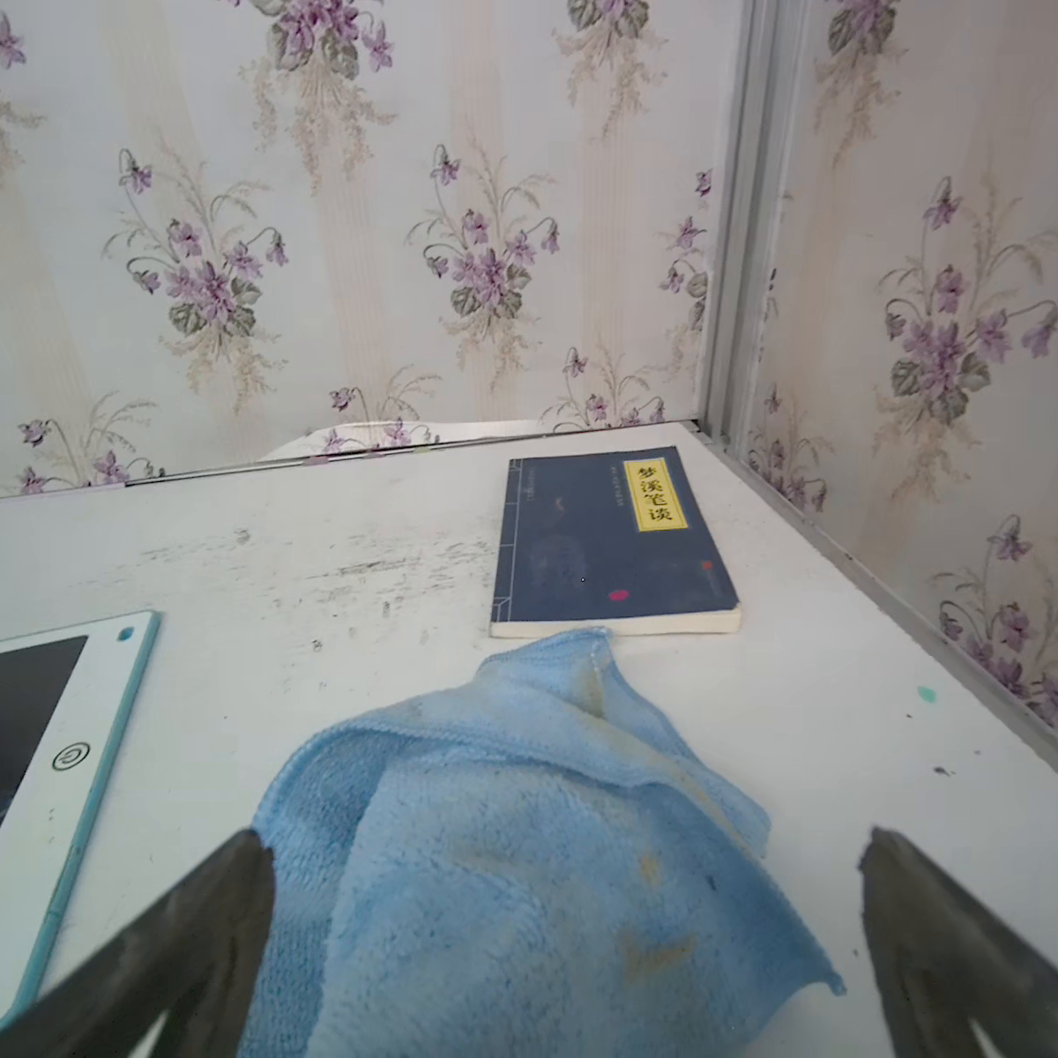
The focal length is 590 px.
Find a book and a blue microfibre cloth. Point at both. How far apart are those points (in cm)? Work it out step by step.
Book: at (610, 556), depth ~ 34.5 cm
Blue microfibre cloth: at (527, 894), depth ~ 15.0 cm
Gap in the image plane ~ 8.1 cm
Depth gap = 34.5 - 15.0 = 19.5 cm
Total distance = sqrt(gap in the image plane**2 + depth gap**2) = sqrt(8.1**2 + 19.5**2) = 21.1 cm
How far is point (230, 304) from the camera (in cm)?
49.7
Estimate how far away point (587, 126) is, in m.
0.49
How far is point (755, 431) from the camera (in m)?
0.55
